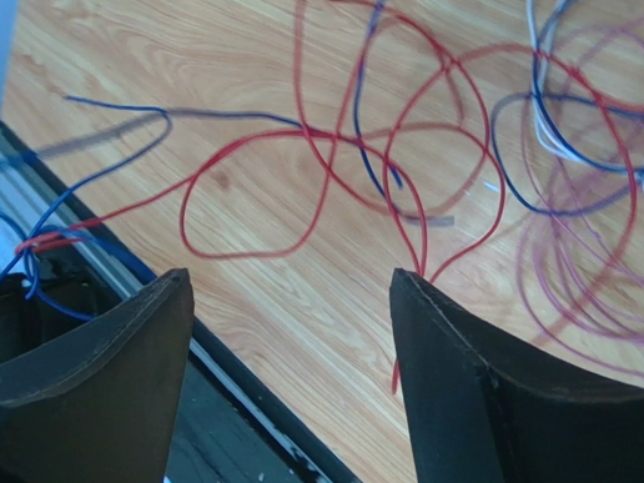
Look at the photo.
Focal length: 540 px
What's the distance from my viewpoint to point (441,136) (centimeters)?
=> about 29.7 cm
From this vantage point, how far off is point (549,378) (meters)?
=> about 0.074 m
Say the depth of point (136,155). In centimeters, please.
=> about 45.2 cm
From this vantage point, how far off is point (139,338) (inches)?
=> about 3.8 in
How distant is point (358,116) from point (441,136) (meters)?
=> about 0.054 m
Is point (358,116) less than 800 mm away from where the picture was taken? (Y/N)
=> Y
